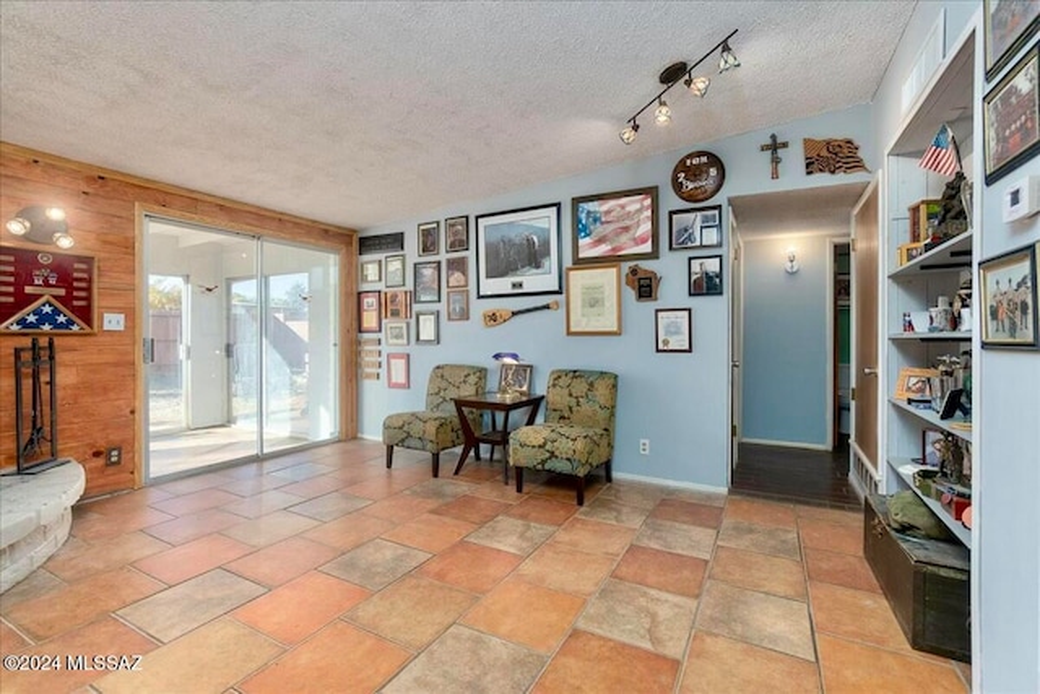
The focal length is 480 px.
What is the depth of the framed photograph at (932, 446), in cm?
246.9
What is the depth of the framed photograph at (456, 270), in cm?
479.7
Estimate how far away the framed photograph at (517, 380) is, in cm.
436.3
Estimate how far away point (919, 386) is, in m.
2.410
